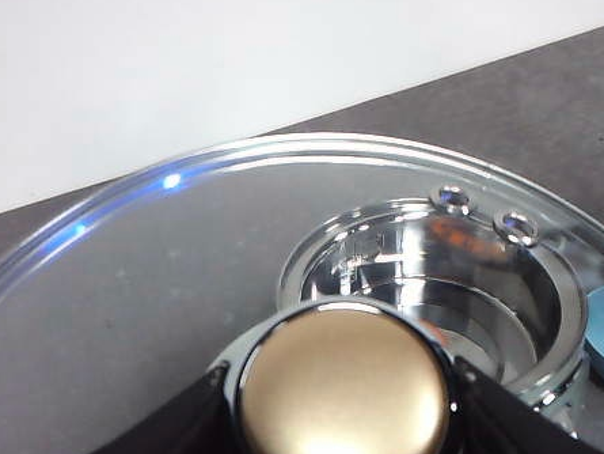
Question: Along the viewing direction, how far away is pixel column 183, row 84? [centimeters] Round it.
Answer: That's 86 centimeters.

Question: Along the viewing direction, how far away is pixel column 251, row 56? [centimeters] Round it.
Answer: That's 88 centimeters.

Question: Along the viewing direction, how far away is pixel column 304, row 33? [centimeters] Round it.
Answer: That's 89 centimeters.

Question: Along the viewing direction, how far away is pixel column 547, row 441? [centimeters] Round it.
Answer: That's 9 centimeters.

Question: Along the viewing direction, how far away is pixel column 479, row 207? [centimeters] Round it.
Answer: That's 23 centimeters.

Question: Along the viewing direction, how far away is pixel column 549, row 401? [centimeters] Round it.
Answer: That's 42 centimeters.

